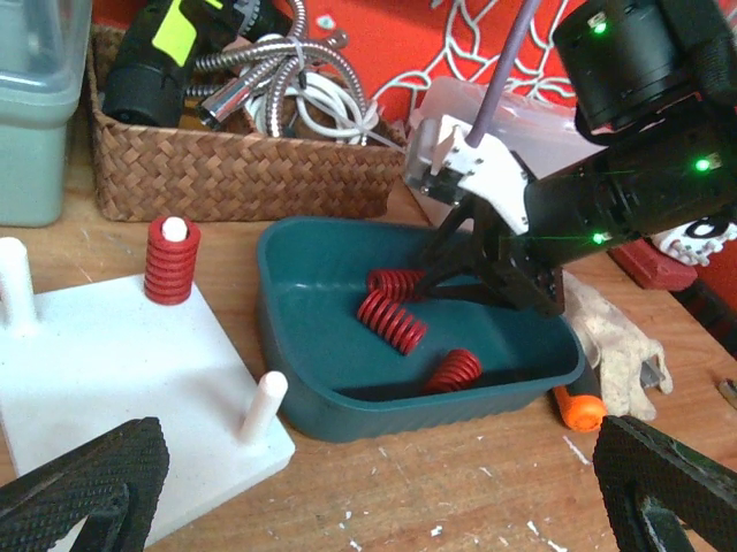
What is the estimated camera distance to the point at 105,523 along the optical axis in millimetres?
81

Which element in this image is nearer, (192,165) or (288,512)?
(288,512)

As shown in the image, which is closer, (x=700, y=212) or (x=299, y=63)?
(x=700, y=212)

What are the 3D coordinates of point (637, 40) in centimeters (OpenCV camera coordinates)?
(12.7, -11.8, 21.6)

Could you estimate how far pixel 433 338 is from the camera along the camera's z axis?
15.23 inches

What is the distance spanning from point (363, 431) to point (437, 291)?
0.395 ft

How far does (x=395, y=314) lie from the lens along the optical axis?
35.6cm

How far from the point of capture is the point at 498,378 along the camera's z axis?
14.99 inches

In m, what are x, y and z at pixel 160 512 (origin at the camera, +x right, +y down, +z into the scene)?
(-0.104, 0.111, 0.213)

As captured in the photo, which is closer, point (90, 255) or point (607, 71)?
point (607, 71)

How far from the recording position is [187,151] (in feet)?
1.08

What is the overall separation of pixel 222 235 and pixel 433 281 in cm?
18.8

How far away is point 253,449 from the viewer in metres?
0.25

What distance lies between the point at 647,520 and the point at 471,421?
27.1cm

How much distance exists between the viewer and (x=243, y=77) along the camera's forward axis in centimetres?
36.3

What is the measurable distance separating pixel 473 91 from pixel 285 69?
0.761 ft

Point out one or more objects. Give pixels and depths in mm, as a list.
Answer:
- teal tray (334, 397): 232 mm

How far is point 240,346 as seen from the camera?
1.023ft
